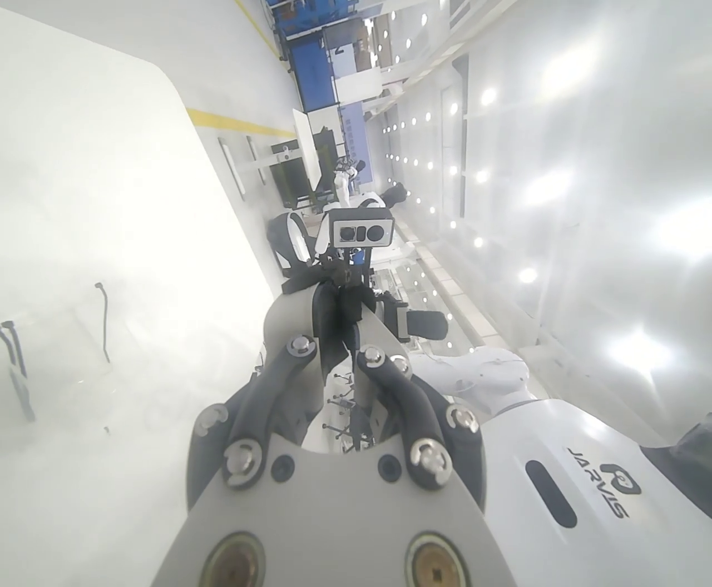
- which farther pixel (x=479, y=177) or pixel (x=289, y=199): pixel (x=479, y=177)
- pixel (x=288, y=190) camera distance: 321 cm
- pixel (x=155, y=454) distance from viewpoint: 31 cm
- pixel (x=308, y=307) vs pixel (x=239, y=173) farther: pixel (x=239, y=173)
